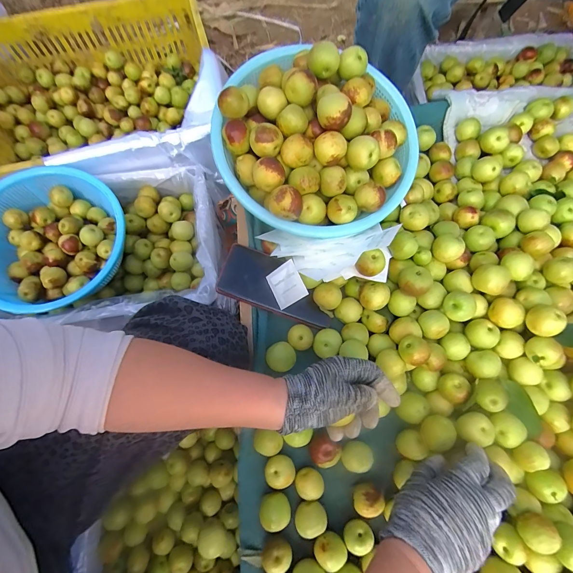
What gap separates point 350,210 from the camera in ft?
1.321

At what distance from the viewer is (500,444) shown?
37.3 cm

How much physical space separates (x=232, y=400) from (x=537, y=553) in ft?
1.161

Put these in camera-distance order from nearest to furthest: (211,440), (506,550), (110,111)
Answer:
(506,550)
(211,440)
(110,111)

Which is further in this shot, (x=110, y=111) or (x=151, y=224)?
(x=110, y=111)

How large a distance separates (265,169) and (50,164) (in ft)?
1.550

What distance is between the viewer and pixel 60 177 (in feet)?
1.971

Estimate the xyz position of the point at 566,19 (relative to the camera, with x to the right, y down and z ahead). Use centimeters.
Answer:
(95.6, -91.2, 111.6)

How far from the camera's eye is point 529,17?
112.3cm

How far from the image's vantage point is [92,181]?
600mm

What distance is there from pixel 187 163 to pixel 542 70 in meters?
0.838

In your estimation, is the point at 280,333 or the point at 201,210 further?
the point at 201,210

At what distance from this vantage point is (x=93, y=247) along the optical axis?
1.979 feet

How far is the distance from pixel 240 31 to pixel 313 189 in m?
0.886

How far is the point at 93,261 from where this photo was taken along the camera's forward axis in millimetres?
590

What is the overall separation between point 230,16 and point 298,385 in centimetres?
118.4

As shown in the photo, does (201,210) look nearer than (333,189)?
No

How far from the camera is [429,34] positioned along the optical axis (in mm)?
554

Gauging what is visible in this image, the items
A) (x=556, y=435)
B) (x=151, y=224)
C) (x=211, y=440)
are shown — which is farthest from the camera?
(x=151, y=224)

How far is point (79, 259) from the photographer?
576 millimetres

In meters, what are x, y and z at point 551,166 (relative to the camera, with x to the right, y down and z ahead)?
(0.413, -0.187, 0.510)

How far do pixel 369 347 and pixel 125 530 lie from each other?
48.2cm

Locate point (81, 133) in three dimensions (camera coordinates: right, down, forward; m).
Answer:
(-0.465, -0.347, 0.743)
